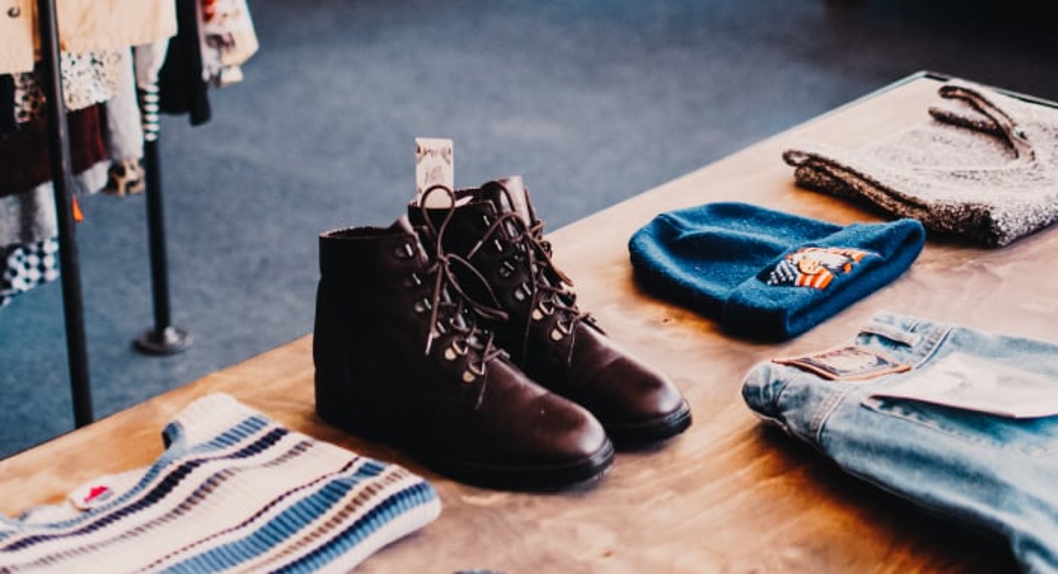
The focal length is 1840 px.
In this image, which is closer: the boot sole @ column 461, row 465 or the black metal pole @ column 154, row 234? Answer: boot sole
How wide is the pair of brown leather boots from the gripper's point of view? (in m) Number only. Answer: 0.22
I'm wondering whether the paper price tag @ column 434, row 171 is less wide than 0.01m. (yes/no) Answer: No.
